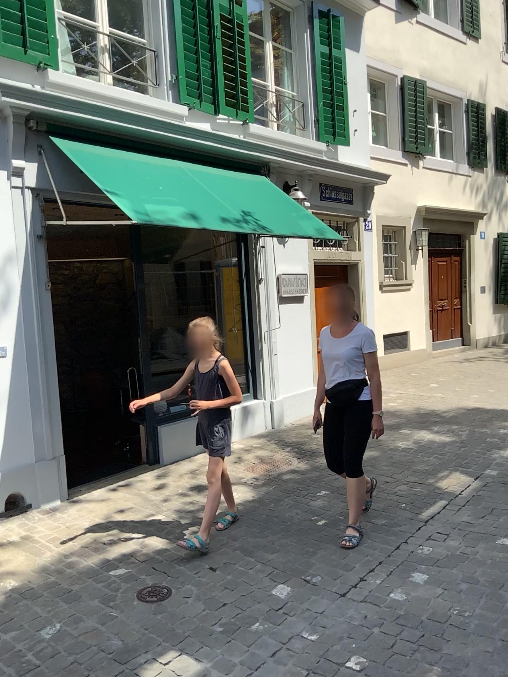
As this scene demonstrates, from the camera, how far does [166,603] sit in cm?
292

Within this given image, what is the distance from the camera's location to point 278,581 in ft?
10.2

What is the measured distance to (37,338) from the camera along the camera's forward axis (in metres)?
4.32

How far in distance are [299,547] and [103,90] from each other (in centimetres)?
397

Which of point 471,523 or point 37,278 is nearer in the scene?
point 471,523

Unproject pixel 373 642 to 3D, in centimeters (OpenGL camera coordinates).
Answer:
(53, -137, -253)

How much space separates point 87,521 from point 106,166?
273 centimetres

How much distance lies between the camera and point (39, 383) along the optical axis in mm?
4336

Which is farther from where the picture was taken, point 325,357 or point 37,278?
point 37,278

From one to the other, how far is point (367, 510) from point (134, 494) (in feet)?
6.26

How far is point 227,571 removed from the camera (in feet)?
10.6

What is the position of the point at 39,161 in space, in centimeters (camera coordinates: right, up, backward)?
(-165, 134, -433)

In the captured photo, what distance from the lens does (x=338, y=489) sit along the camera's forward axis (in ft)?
14.5

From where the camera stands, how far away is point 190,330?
360 cm

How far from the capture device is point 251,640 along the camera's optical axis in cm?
259

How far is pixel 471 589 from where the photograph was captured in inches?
113

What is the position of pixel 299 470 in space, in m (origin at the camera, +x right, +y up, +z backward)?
(0.38, -1.16, -4.89)

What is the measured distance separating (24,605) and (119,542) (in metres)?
0.81

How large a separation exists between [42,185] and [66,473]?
230 cm

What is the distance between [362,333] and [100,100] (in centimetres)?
294
